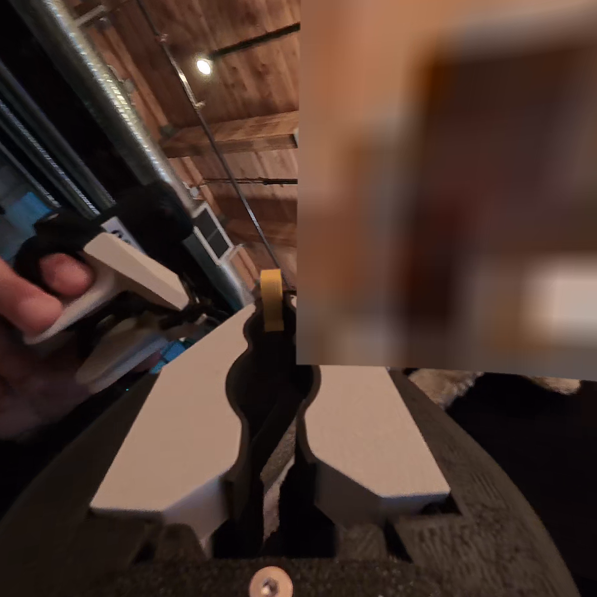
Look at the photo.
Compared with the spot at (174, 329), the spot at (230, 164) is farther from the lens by 4.19 m.
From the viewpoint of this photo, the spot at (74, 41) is 3.06 m away.
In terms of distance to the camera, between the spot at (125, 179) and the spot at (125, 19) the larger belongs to the spot at (125, 179).
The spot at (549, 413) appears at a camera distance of 0.27 m.
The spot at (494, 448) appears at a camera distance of 0.26 m.
